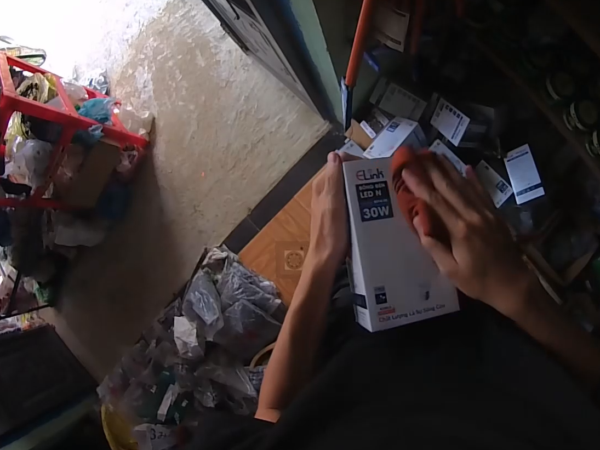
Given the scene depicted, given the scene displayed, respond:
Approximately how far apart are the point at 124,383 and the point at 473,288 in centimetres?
192.1

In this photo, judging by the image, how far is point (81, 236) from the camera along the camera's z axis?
1.541 meters

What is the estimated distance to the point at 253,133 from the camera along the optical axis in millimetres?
1496

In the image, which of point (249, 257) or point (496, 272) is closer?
point (496, 272)

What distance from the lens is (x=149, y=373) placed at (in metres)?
1.280

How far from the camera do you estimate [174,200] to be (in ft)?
5.195

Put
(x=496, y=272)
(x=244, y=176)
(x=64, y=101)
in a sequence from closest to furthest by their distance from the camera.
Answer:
1. (x=496, y=272)
2. (x=64, y=101)
3. (x=244, y=176)

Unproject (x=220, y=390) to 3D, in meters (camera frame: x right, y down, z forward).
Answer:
(-0.369, 0.740, 1.343)

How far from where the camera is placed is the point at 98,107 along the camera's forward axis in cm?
123.6

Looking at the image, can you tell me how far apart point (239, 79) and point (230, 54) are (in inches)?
5.64

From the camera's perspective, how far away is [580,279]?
1.011 metres

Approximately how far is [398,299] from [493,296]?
0.324ft

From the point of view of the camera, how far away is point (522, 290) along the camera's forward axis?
0.921 ft

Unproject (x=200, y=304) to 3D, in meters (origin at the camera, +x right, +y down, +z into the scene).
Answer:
(-0.398, 0.318, 1.274)

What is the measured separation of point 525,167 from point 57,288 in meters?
2.498

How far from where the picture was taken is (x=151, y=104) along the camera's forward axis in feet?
5.225

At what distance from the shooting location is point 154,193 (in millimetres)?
1603

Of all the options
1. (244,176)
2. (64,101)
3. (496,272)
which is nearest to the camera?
(496,272)

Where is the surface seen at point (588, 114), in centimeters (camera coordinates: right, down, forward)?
(75.5, -27.8, 60.7)

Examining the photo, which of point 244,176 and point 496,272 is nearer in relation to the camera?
point 496,272

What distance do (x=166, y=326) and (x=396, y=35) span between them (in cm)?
148.6

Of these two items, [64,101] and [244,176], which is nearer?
[64,101]

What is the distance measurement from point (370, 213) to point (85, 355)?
216.4 centimetres
